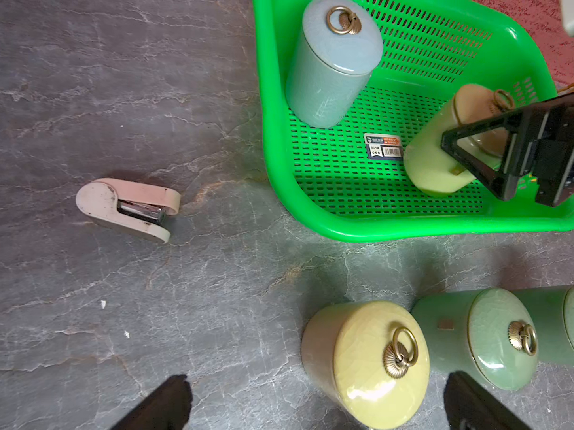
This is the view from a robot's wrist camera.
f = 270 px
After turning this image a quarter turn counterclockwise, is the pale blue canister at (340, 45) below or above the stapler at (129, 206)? Above
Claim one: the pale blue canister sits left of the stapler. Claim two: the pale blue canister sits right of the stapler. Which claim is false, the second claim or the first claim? The first claim
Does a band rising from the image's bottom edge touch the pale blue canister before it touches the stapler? No
